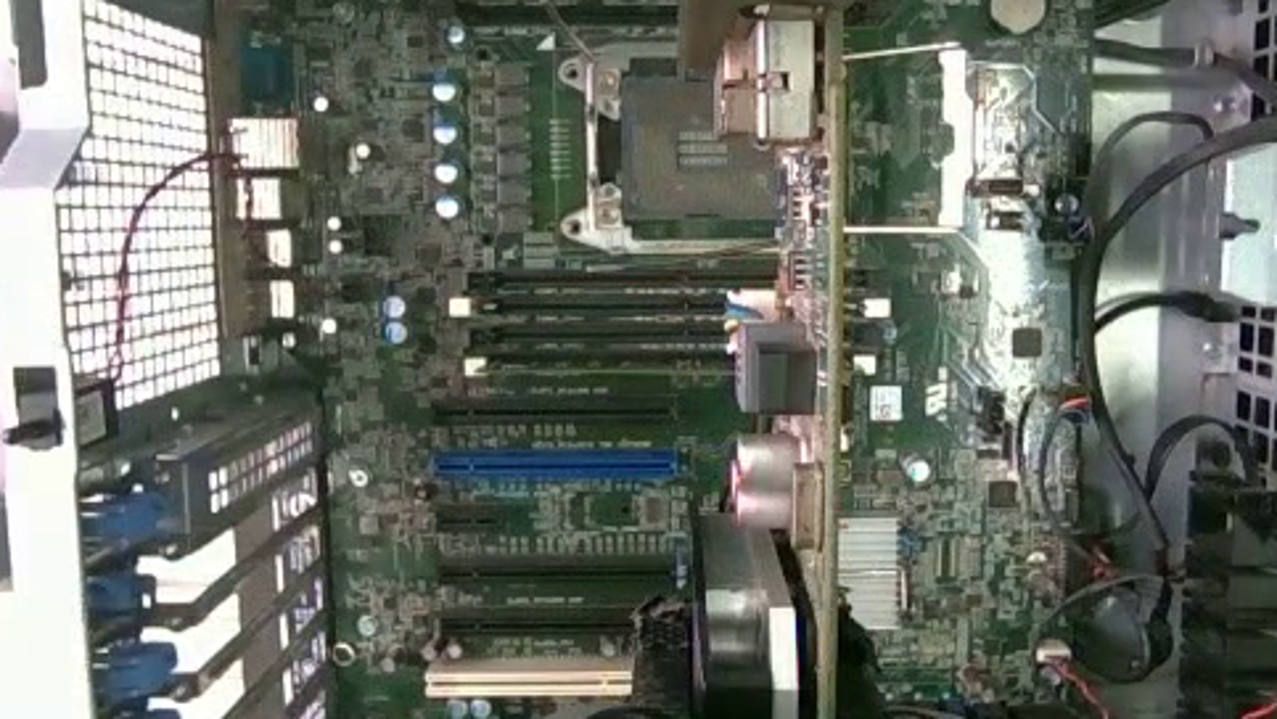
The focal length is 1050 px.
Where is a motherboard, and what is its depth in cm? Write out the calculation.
Position in the image: (575, 310)
Endpoints: (273, 328), (1065, 279)
Apparent size = sqrt((1065 - 273)**2 + (328 - 279)**2) = 794 px
True size ~ 29.1 cm
Distance = focal length * true size / apparent size = 1050 * 29.1 / 794 = 38.5 cm
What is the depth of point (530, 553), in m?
0.395
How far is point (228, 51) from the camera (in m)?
0.351
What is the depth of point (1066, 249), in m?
0.385
